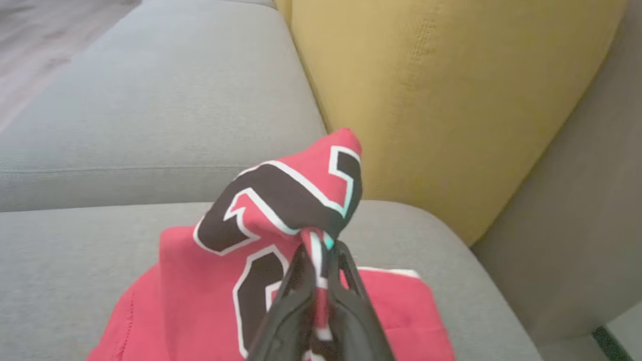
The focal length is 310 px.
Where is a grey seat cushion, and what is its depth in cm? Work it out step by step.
Position in the image: (182, 102)
Edges: (25, 108), (311, 93)
Apparent size = sqrt((311 - 25)**2 + (108 - 93)**2) = 286 px
True size ~ 50.5 cm
Distance from the camera = focal length * true size / apparent size = 310 * 50.5 / 286 = 54.7 cm
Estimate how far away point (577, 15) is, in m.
0.339
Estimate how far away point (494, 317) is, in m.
0.291
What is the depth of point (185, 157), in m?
0.453
